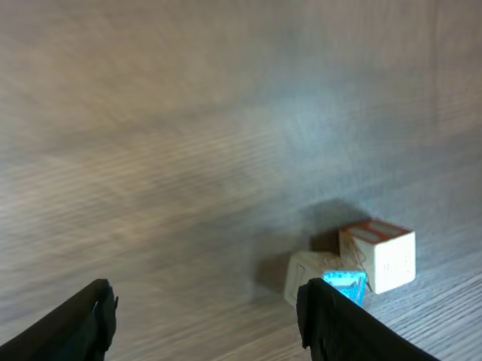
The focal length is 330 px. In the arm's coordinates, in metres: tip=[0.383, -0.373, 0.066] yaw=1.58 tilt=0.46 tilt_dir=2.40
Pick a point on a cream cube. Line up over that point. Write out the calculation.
Cream cube: pixel (377, 242)
Where the gripper would land: (162, 230)
Offset right in the picture ≈ 0.113 m
Offset up in the picture ≈ -0.008 m
Picture right, in the arm's axes = (cos(yaw), sin(yaw)) = (cos(1.58), sin(1.58)) = (-0.009, 1.000)
Picture up, in the arm's axes = (-sin(yaw), cos(yaw)) = (-1.000, -0.009)
Move = offset right × picture right + offset up × picture up = 0.113 × (-0.009, 1.000) + (-0.008) × (-1.000, -0.009) = (0.007, 0.113) m
Goal = tip + move = (0.383, -0.373) + (0.007, 0.113) = (0.390, -0.260) m
Length of the move = √(0.007² + 0.113²) = 0.113 m
Already lined up (within 0.02 m)? 0.113 ≥ 0.02, so no
